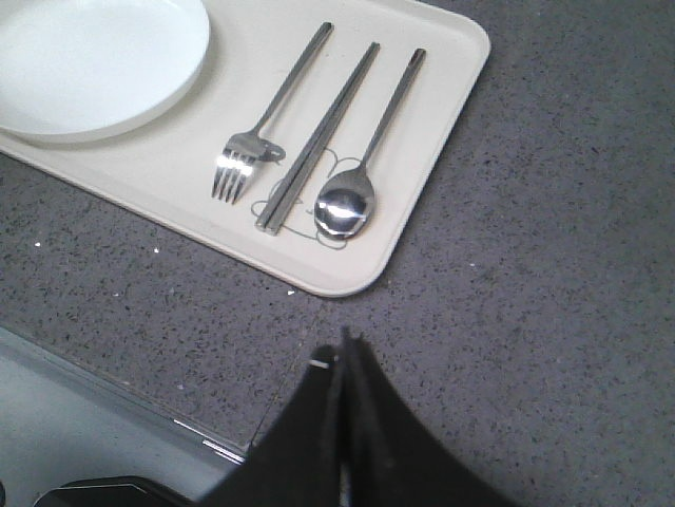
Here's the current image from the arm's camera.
Has the point at 238,348 got more than 200 millimetres of space between it and the camera? Answer yes or no.
Yes.

how far away is the point at 228,213 from the camera in this shot
No need to be exact.
Approx. 335 millimetres.

What distance separates the point at 204,199 from the camera? No need to be exact.
Approx. 340 millimetres.

Which of the point at 627,491 or the point at 166,19 is the shorter distance from the camera?
The point at 627,491.

Please tell me whether the point at 303,187 or the point at 561,337 is farther from the camera.
The point at 303,187.

